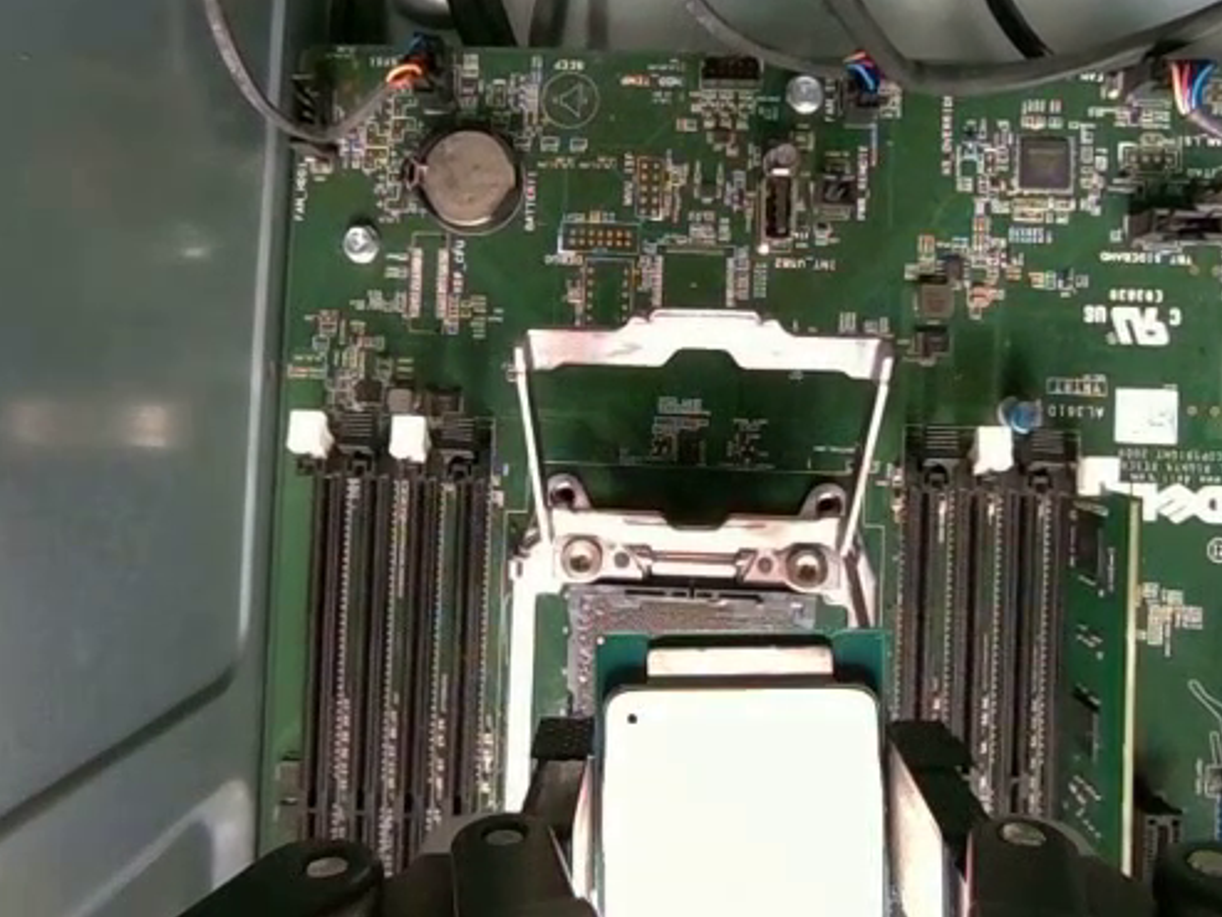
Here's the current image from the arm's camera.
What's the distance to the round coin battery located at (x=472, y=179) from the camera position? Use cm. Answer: 20.6 cm.
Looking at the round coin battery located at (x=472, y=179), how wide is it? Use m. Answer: 0.021 m.
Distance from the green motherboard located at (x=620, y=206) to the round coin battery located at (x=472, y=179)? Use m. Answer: 0.032 m.
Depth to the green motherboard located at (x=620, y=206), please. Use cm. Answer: 21.1 cm.
